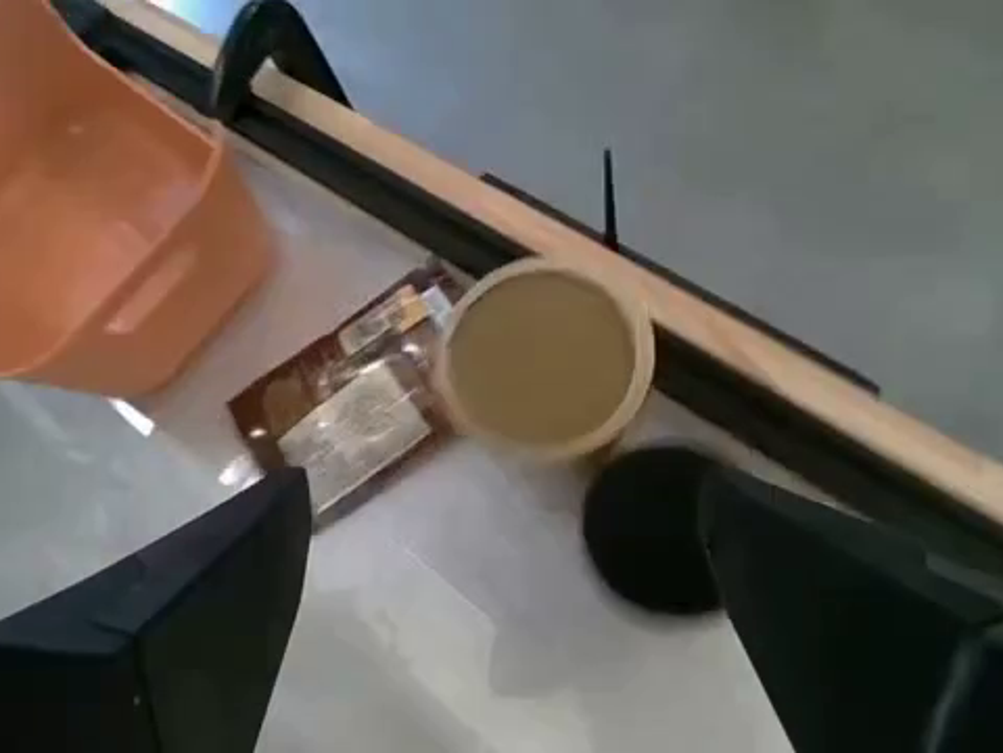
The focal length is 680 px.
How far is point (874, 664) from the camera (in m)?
0.069
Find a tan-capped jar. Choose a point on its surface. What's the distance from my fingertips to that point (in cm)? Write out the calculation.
Where the fingertips would meet: pixel (512, 493), depth ≈ 10.9 cm
Tan-capped jar: pixel (544, 358), depth ≈ 18.8 cm
Forward = object depth - fingertip depth = 18.8 - 10.9 = 7.9 cm
Right of the fingertips ≈ 1.7 cm
Down from the fingertips ≈ -2.4 cm
Total distance = sqrt(forward^2 + right^2 + down^2) = sqrt(7.9^2 + 1.7^2 + (-2.4)^2) = 8.4 cm
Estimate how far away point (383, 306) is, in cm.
31.7
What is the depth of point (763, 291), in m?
1.170
